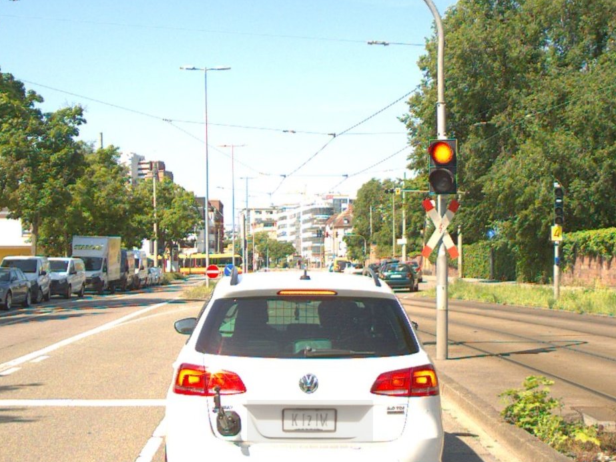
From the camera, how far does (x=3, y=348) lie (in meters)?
19.7

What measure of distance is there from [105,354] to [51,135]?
40317 millimetres

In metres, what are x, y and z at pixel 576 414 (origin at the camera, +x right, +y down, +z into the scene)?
(2.48, 1.62, 9.94)

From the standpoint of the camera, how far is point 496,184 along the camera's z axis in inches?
2168

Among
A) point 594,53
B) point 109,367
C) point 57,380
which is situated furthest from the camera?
point 594,53

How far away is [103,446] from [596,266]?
139 feet

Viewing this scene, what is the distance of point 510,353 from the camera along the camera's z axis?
1649 cm

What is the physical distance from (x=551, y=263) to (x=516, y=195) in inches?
159

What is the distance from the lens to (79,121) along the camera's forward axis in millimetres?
57542

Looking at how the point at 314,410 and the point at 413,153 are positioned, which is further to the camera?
the point at 413,153

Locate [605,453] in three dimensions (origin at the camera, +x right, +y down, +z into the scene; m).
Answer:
(2.38, 1.69, 8.59)

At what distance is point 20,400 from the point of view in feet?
39.6

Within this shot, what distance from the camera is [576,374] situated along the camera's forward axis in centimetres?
1316

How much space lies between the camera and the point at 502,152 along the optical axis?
58473mm

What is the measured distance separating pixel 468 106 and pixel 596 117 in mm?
8222

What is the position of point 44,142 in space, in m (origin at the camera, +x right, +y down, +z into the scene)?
(-14.05, -4.47, 57.39)

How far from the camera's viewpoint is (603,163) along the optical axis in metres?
51.6

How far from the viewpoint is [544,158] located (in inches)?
2131

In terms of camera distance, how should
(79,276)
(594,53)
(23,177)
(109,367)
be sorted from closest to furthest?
(109,367)
(23,177)
(79,276)
(594,53)

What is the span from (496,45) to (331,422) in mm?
53163

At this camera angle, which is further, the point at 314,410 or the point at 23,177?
the point at 23,177

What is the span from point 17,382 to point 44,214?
44.1m
